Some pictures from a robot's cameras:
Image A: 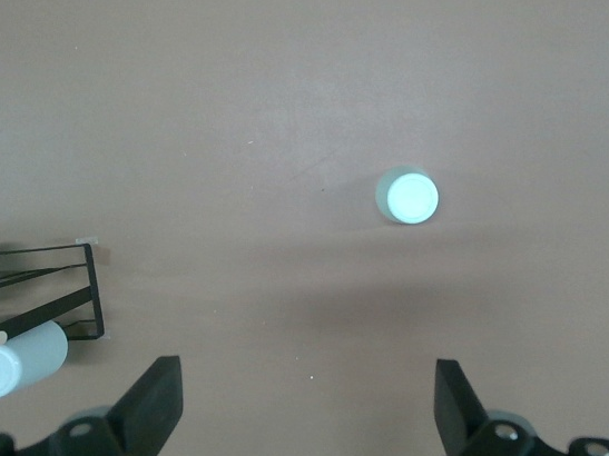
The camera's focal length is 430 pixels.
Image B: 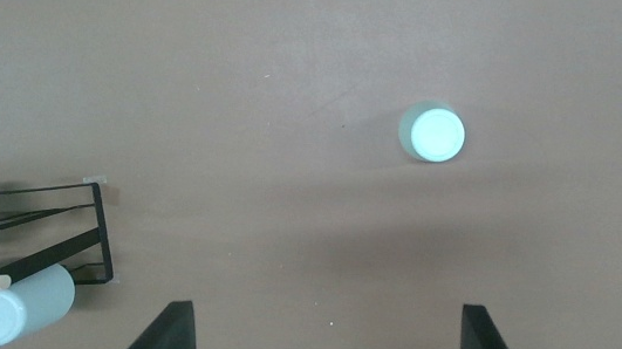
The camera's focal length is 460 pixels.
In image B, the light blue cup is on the left.
